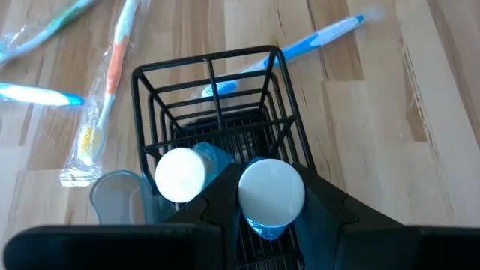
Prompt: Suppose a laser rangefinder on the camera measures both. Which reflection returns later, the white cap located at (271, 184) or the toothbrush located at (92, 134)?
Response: The toothbrush.

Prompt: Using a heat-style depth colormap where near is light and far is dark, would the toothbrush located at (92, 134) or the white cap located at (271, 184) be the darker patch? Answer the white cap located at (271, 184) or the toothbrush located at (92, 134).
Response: The toothbrush.

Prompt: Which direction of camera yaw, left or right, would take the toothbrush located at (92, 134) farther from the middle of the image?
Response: Right.

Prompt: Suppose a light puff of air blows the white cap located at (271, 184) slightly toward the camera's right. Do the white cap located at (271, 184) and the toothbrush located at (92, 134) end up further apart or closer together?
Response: Further apart.

